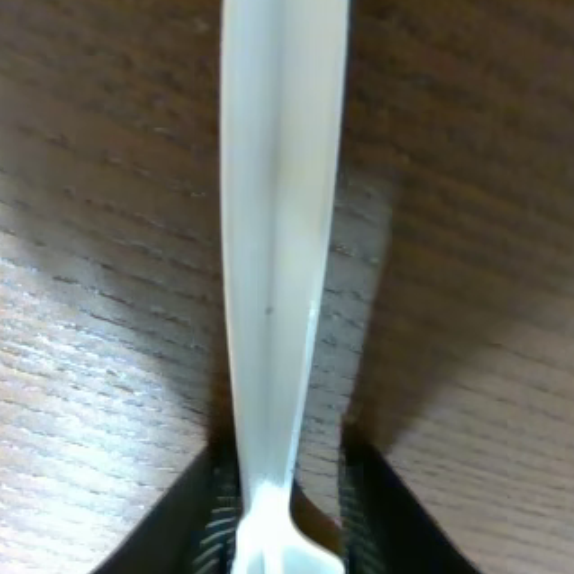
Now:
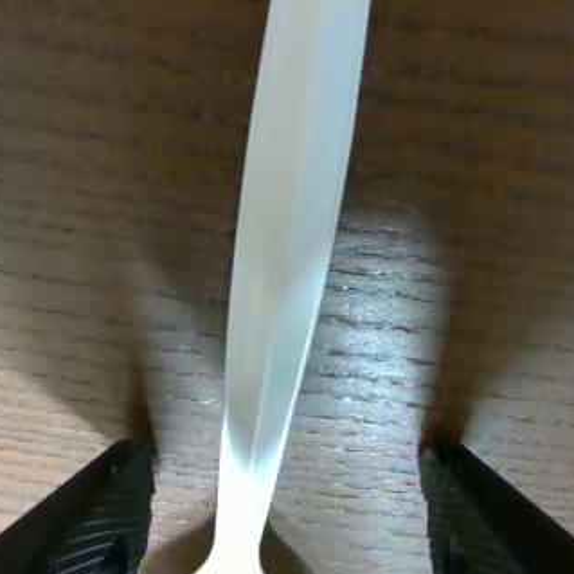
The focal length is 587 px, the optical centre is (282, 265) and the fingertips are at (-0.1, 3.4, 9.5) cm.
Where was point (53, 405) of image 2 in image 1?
[63, 317]
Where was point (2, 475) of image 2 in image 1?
out of view
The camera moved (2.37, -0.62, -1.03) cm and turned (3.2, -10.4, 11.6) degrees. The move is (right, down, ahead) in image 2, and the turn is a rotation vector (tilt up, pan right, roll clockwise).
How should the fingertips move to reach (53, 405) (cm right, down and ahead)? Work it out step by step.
Match in image 1: (63, 317)
Lens distortion: small
Without the rotation = (63, 317) rotated by (-3.2, 10.4, -11.6) degrees = (193, 378)
Disparity in x = 193 - 53 = 140 px
Pixels from centre = 193 - 282 = -89 px
Depth = (focal length × move right - pixels from centre × move ahead) / disparity = (587 × 2.37 - (-89) × (-1.03)) / 140 = (1391.19 - 91.67) / 140 = 1299.52 / 140 = 9.3 cm
Right of the camera = (x - centre x) × depth / focal length = (53 - 282) × 9.3 / 587 = -3.6 cm
Down from the camera = (y - centre y) × depth / focal length = (405 - 265) × 9.3 / 587 = 2.2 cm
Offset = (right, down, depth) - fingertips = (-3.6, 2.2, 9.3) - (-0.1, 3.4, 9.5) = (-3.5, -1.2, -0.2) cm
Would the fingertips close on that exact spot? maybe
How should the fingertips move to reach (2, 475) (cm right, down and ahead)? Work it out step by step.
Match in image 1: out of view, so can't triangulate
Depth by eye ≈ 10.1 cm
Right of the camera = (x - centre x) × depth / focal length = (2 - 282) × 10.1 / 587 = -4.8 cm
Down from the camera = (y - centre y) × depth / focal length = (475 - 265) × 10.1 / 587 = 3.6 cm
Offset = (right, down, depth) - fingertips = (-4.8, 3.6, 10.1) - (-0.1, 3.4, 9.5) = (-4.7, 0.2, 0.6) cm
Would the fingertips close on that exact spot? maybe
